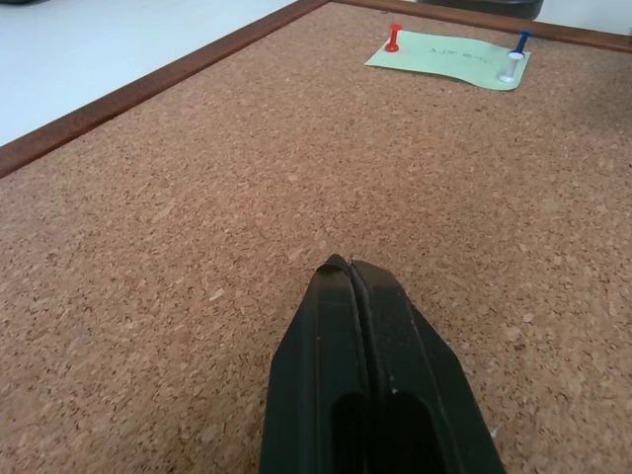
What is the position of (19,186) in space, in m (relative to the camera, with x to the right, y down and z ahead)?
(-0.114, -0.021, 0.145)

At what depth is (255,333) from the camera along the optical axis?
100 mm

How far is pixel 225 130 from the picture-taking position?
16.5 centimetres

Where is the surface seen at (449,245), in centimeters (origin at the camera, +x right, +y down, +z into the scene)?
(4.0, 0.1, 11.7)

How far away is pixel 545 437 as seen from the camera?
3.18 inches

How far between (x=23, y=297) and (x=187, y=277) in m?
0.047

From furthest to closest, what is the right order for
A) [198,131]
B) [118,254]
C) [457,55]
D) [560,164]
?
[457,55] > [198,131] > [560,164] > [118,254]

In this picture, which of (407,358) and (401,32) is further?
(401,32)

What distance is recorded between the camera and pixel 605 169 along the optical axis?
0.456 ft

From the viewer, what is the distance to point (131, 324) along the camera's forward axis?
0.102 m

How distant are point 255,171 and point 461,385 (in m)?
0.107

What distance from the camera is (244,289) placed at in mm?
109

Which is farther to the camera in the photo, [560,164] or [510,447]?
[560,164]

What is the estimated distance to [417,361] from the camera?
6.4cm

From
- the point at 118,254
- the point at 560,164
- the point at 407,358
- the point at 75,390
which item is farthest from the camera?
the point at 560,164

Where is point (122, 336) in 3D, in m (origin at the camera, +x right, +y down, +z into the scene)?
(-0.051, 0.025, 0.100)

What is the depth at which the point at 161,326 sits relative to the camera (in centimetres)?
10.2

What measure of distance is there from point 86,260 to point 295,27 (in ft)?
0.660

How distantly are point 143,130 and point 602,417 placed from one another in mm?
184

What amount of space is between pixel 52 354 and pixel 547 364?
123 mm

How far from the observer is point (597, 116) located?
0.163 m

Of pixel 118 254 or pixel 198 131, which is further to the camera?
pixel 198 131

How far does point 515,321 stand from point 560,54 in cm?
17.9
